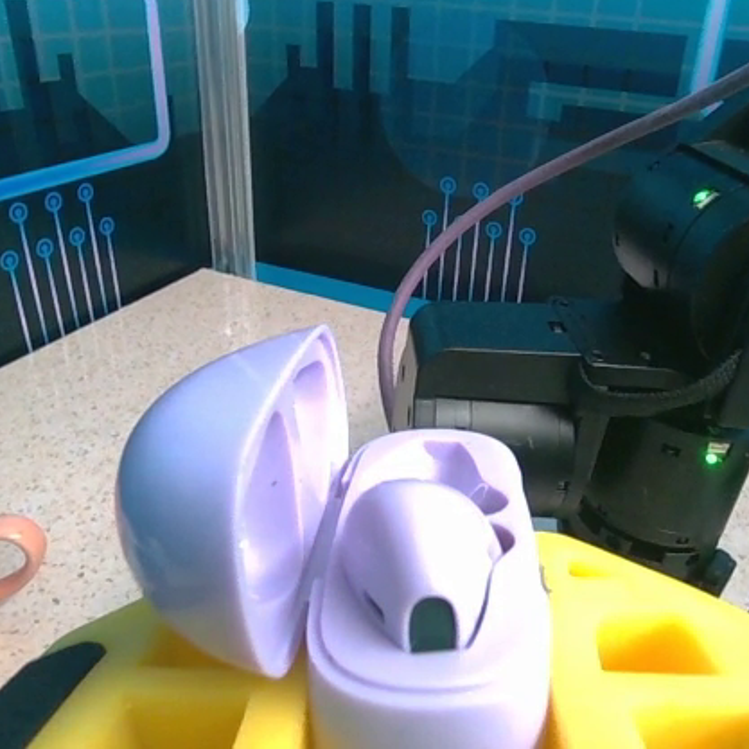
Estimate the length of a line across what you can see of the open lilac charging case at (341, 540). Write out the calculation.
Real size ≈ 4.0 cm
Endpoints: (160, 396), (544, 701)
Size in pixels = sqrt((544 - 160)^2 + (701 - 396)^2) = 490 px
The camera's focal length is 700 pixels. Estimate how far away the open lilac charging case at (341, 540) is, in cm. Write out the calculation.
Distance from the camera = focal length * real size / size in pixels = 700 * 4.0 / 490 = 5.7 cm
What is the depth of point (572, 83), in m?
0.65
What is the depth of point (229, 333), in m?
0.69
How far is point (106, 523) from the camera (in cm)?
44.7
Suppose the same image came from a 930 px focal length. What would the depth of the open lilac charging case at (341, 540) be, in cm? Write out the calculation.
Distance from the camera = focal length * real size / size in pixels = 930 * 4.0 / 490 = 7.6 cm
